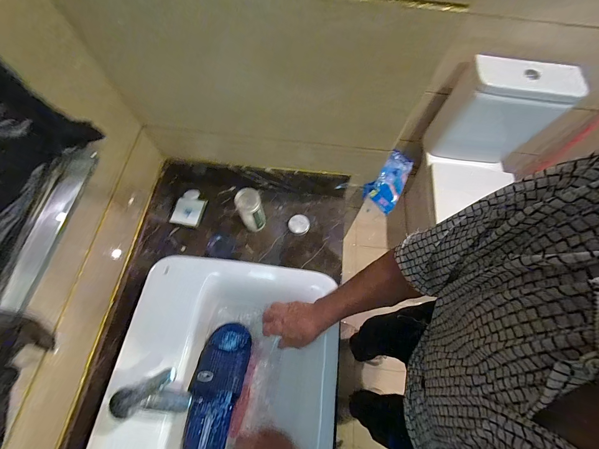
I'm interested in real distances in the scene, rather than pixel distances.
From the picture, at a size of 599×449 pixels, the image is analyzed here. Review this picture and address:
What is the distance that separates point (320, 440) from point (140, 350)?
42.5 cm

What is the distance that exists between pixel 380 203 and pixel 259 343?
1.743ft

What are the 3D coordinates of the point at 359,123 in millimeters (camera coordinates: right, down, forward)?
(132, -225, 593)

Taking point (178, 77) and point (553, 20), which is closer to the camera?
point (178, 77)

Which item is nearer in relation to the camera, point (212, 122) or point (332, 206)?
point (212, 122)

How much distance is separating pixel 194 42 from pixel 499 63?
1.05 m

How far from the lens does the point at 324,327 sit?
20.39 inches

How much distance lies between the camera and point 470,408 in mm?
288

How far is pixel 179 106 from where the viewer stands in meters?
0.58

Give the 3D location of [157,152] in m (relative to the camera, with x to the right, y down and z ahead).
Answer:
(-0.374, -0.189, 0.704)

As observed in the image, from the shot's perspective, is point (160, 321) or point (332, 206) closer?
point (160, 321)

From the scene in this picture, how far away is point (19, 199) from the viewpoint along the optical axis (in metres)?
0.35

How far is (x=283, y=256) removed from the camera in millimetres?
756

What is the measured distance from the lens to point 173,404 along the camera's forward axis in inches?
18.69

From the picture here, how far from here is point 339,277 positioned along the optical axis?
29.52 inches

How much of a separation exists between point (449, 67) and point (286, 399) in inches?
49.23

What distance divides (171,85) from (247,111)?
153mm

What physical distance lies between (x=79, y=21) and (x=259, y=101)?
30.3 centimetres

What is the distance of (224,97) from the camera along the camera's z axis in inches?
21.56

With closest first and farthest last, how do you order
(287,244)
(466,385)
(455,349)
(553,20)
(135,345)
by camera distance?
(466,385) → (455,349) → (135,345) → (287,244) → (553,20)

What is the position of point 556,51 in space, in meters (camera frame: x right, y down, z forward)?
(0.946, -0.640, 0.985)

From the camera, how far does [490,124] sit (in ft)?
3.93

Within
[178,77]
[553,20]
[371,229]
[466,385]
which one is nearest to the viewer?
[466,385]
